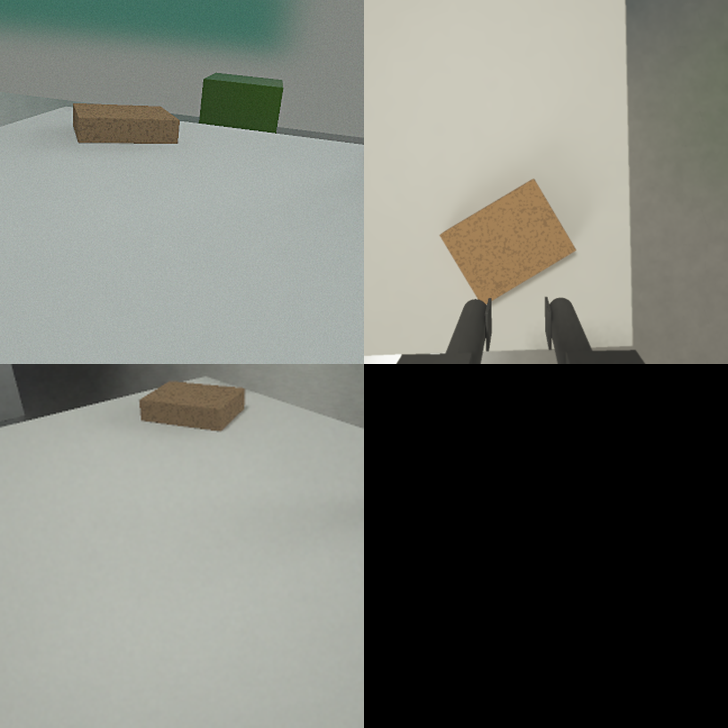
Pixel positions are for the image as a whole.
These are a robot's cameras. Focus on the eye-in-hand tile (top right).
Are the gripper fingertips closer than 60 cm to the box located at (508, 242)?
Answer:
Yes
